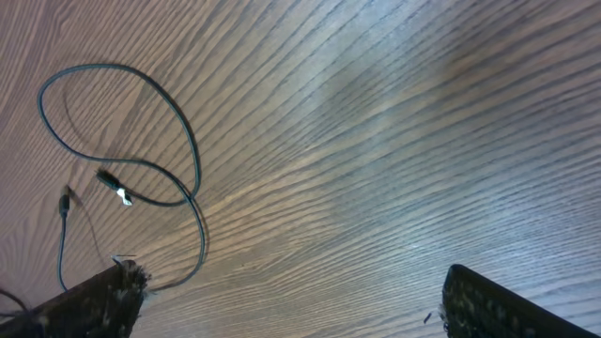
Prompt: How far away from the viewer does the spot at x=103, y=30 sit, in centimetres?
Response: 24.6

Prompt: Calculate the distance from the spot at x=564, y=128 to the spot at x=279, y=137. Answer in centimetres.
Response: 17.4

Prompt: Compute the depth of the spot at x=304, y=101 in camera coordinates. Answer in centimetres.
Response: 21.3

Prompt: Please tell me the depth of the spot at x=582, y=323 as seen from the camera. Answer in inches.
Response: 8.3

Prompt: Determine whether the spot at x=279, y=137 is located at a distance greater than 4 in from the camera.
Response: Yes

